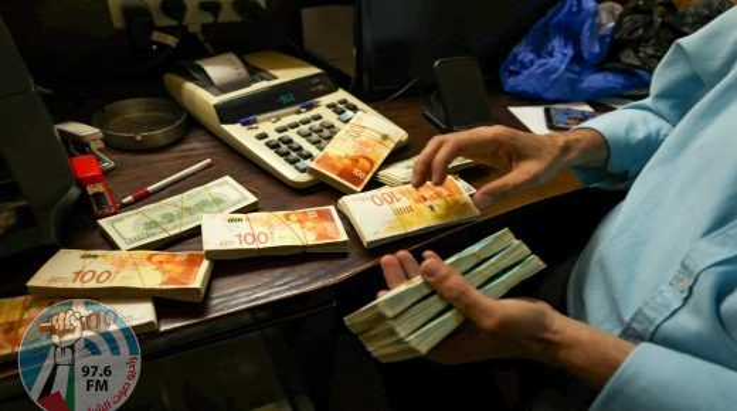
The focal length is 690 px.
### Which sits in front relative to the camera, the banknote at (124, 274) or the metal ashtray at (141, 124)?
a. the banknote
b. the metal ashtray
a

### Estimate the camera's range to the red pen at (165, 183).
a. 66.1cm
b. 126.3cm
a

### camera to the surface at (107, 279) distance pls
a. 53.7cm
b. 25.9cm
a

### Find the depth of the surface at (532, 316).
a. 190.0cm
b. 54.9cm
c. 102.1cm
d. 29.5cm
b

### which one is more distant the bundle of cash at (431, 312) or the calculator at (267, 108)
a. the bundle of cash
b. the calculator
b

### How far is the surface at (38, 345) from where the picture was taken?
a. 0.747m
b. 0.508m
b

